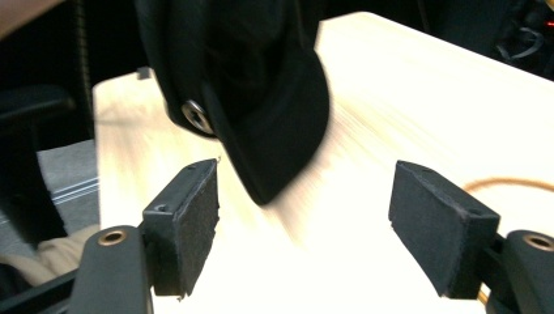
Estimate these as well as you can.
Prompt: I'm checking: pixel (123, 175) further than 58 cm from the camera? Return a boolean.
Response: False

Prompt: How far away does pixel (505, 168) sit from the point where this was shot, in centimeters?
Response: ~29.2 cm.

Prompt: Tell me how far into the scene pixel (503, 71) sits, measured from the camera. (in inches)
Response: ~16.7 in.

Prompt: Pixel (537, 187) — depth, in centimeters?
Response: ~27.1 cm.

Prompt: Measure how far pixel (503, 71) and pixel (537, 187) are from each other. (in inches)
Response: ~9.3 in.

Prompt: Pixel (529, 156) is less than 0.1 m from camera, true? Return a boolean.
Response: False

